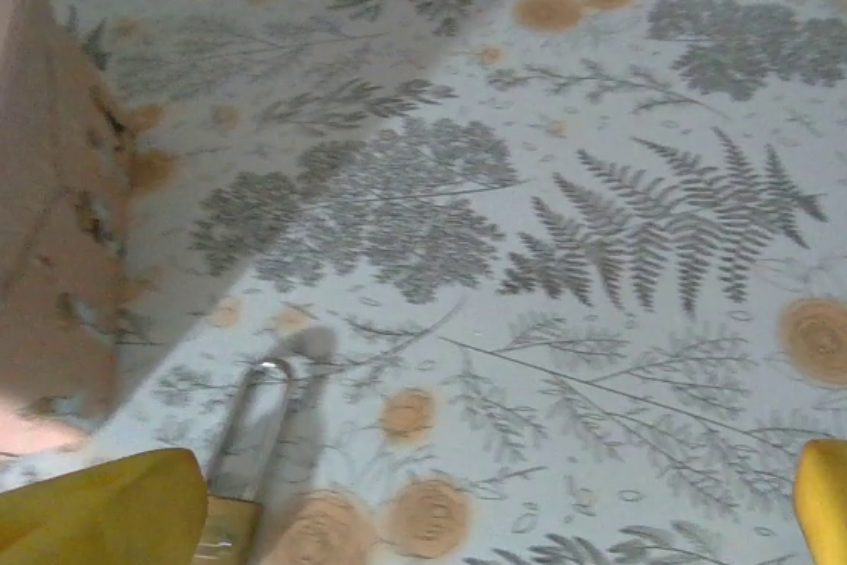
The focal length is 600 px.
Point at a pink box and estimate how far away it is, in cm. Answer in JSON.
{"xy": [66, 146], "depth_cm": 24.2}
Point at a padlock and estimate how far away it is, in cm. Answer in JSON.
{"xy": [224, 547], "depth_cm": 19.8}
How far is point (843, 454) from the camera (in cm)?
8.4
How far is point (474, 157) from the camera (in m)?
0.300
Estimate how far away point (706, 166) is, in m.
0.295
